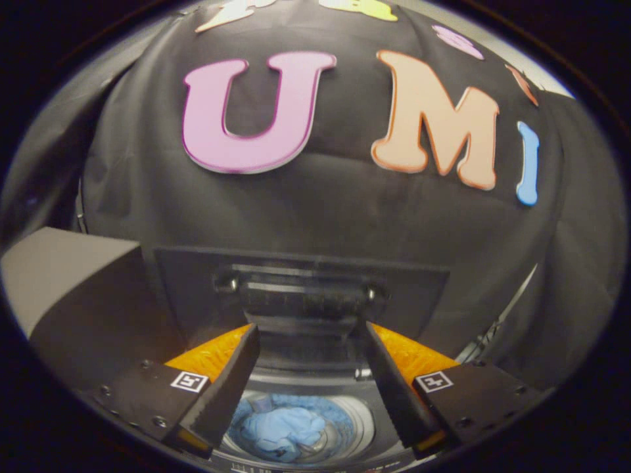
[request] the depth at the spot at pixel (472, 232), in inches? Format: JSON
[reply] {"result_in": 17.0}
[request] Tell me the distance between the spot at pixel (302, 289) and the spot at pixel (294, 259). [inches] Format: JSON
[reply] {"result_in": 1.5}
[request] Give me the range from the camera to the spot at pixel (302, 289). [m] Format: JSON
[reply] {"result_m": 0.217}
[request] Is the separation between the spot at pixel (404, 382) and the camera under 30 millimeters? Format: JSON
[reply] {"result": false}
